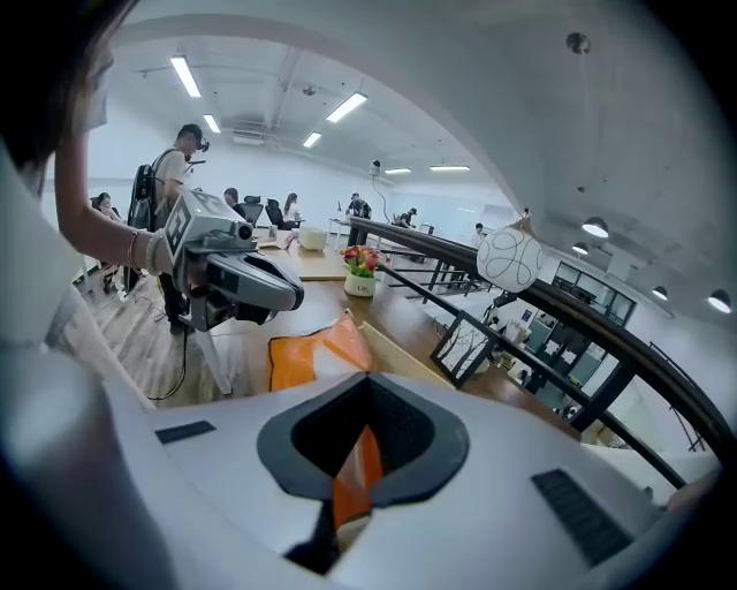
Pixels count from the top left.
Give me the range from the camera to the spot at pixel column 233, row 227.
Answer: The depth is 16.6 centimetres.
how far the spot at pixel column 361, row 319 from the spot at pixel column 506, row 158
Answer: Roughly 302.5 centimetres.
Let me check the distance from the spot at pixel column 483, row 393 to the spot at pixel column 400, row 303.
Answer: About 44.4 centimetres, straight-line.
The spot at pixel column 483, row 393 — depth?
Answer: The depth is 34.2 centimetres.
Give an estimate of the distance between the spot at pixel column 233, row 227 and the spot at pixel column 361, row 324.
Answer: My estimate is 41.2 centimetres.
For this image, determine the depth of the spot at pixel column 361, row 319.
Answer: 54.0 centimetres from the camera.
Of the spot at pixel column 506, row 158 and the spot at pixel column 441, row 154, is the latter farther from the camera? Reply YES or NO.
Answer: YES
